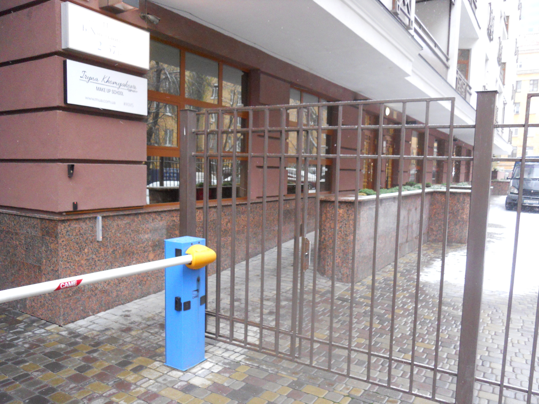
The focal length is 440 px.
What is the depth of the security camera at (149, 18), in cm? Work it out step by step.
Opposite edges: (139, 15), (159, 21)
True size ≈ 24.0 cm
Size in pixels = √((159 − 139)² + (21 − 15)²) = 21 px
Depth = focal length × true size / size in pixels = 440 × 24.0 / 21 = 502.9 cm
